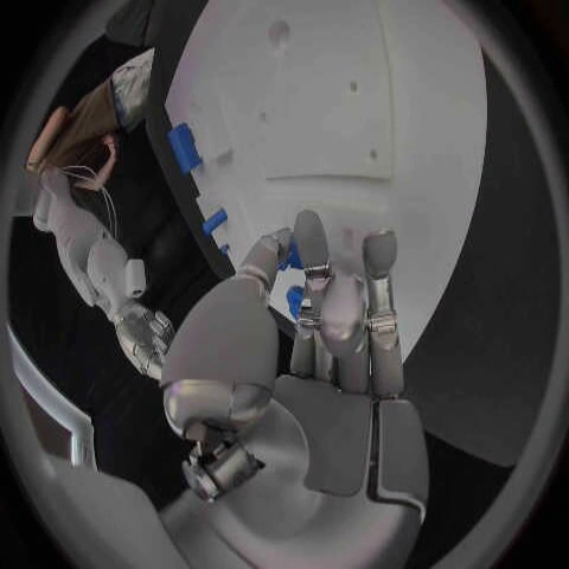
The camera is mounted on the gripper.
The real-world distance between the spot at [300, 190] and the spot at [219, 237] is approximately 8.4 inches.
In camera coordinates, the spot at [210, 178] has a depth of 7.7 inches.
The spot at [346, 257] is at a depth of 5.0 inches.
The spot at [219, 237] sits 11.3 inches from the camera.
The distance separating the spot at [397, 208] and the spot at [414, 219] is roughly 0.5 inches.
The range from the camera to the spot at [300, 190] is 4.9 inches.
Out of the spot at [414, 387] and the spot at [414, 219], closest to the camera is the spot at [414, 219].
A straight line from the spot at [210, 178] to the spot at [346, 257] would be 7.9 inches long.
